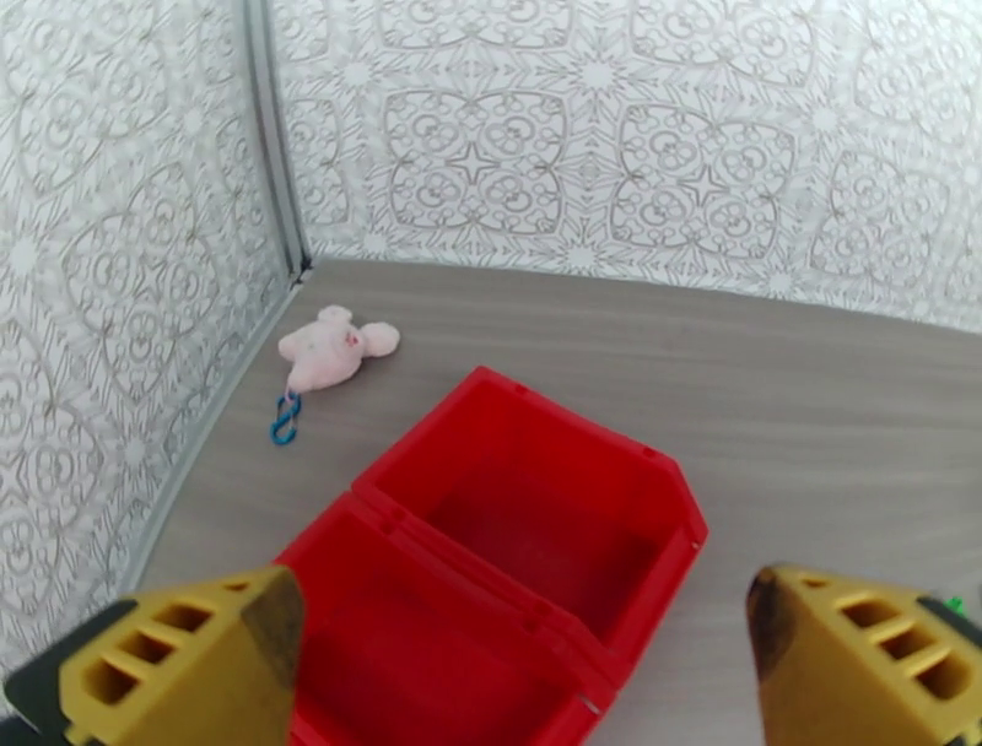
| the tray @ (x=577, y=423) forward separation from the gripper tips along the tool axis (centimetres) | 19.5 |
| the tray @ (x=577, y=423) lateral position vs fingertips (centimetres; positive means left) | -3.7 |
